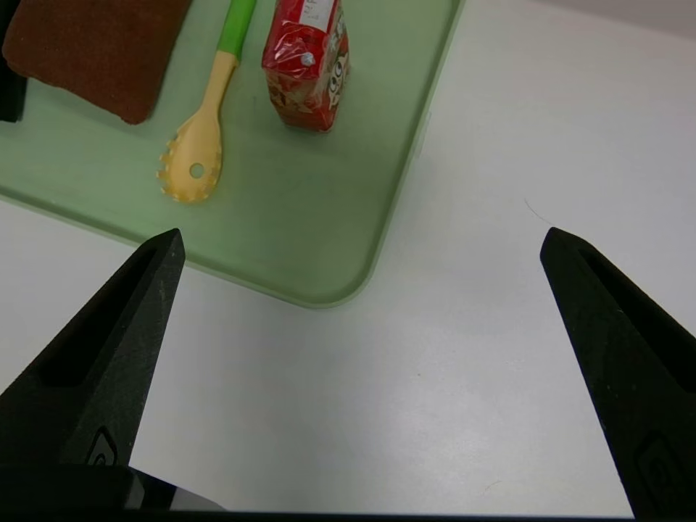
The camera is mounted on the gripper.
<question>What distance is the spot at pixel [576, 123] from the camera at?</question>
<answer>It's 0.294 m away.</answer>
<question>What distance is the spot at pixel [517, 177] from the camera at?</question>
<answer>It's 0.295 m away.</answer>
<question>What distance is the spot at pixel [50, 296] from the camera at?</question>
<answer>It's 0.310 m away.</answer>
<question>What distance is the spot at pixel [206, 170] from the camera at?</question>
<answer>It's 0.293 m away.</answer>
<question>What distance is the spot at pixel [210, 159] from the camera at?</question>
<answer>It's 0.294 m away.</answer>
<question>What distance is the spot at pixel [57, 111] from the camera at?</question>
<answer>It's 0.312 m away.</answer>
